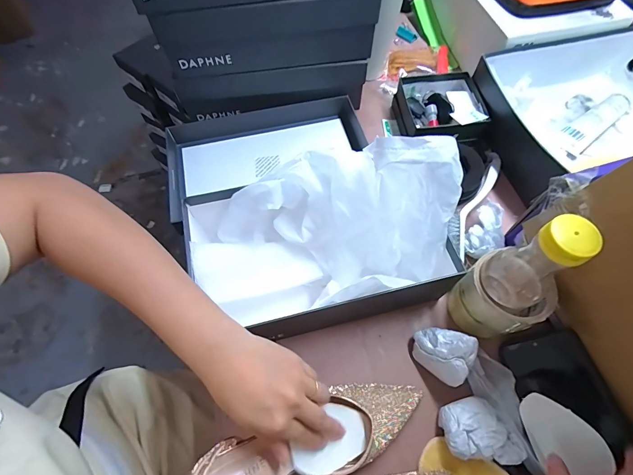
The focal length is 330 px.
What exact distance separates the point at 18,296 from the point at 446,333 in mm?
1384

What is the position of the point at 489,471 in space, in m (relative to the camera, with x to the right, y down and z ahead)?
(0.175, 0.237, 0.338)

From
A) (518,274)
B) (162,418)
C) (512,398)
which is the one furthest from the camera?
(162,418)

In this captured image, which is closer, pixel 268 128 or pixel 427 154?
pixel 427 154

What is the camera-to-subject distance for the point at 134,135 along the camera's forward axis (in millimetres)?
1344

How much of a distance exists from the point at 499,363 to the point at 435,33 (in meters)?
0.659

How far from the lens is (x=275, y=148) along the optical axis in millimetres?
615

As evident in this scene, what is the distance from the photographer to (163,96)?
0.985 m

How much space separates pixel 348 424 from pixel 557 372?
0.679 meters

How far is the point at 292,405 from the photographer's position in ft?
0.912

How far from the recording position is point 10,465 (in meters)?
0.217

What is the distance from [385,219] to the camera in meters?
0.342

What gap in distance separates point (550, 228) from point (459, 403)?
21.2 cm

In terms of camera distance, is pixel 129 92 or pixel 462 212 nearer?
pixel 462 212

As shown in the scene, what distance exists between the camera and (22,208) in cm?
26.7

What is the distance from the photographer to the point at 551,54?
0.552 meters

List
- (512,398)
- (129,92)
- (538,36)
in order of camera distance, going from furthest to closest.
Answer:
1. (129,92)
2. (538,36)
3. (512,398)

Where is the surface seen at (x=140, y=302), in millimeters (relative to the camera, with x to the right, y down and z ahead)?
(-149, 55, 282)

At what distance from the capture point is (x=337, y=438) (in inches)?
12.99

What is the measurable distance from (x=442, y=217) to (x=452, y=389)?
0.200 metres

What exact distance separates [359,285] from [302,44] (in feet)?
1.182

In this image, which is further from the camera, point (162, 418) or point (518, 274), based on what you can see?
point (162, 418)

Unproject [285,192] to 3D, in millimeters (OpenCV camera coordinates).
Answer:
(-36, -53, 397)
